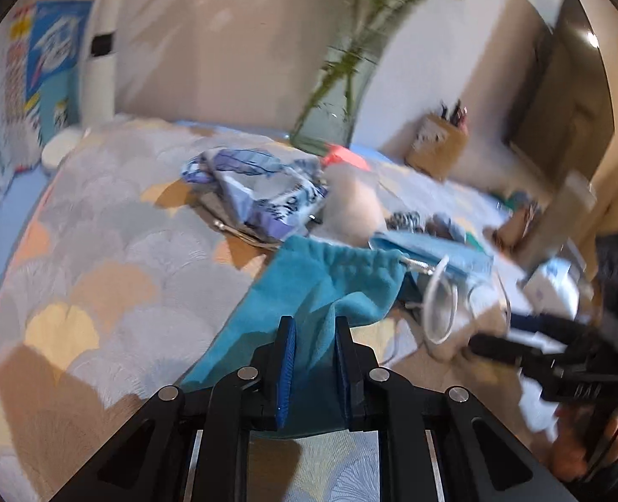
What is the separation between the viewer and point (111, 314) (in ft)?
0.37

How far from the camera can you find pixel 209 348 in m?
0.12

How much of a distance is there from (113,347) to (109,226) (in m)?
0.10

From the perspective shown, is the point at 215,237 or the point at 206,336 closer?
the point at 206,336

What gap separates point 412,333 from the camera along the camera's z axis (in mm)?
175

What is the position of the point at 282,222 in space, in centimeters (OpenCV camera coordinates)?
(-1.8, -1.9, 16.9)

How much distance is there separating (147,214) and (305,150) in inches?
9.37

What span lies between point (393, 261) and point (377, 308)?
32 millimetres

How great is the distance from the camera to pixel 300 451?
100 mm

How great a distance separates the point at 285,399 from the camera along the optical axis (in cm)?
7.6

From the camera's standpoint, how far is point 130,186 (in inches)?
7.28

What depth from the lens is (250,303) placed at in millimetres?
146

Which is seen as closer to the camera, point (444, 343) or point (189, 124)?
point (444, 343)

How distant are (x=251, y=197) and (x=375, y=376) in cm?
14.2

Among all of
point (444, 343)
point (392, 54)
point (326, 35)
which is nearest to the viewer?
point (444, 343)

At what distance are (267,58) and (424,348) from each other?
0.40 meters

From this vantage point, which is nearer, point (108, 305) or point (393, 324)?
point (108, 305)

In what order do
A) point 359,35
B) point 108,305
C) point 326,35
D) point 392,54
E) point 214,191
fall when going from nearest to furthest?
point 108,305 < point 214,191 < point 359,35 < point 326,35 < point 392,54

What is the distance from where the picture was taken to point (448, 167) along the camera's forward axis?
16.78 inches

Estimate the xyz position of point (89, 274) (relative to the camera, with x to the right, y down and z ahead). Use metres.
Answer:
(-0.140, 0.014, 0.121)

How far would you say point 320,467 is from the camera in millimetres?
96

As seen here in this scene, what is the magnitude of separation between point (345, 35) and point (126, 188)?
304 millimetres

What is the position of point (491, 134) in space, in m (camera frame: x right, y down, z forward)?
(0.468, -0.303, 0.499)
